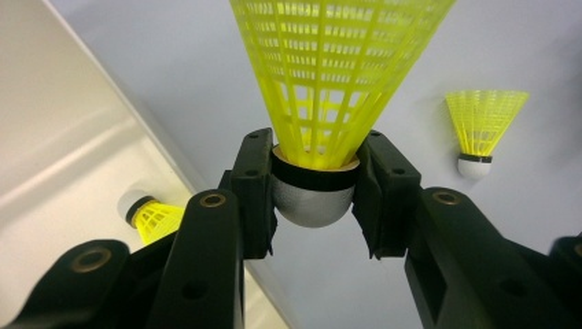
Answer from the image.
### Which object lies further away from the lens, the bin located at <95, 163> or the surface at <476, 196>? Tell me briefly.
It's the surface at <476, 196>.

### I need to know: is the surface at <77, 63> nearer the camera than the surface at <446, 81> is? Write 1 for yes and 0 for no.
1

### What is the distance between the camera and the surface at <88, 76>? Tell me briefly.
10.0 inches from the camera.

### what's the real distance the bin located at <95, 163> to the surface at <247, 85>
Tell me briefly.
Straight line: 5.7 inches.

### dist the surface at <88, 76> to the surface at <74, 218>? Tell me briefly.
4.8 inches

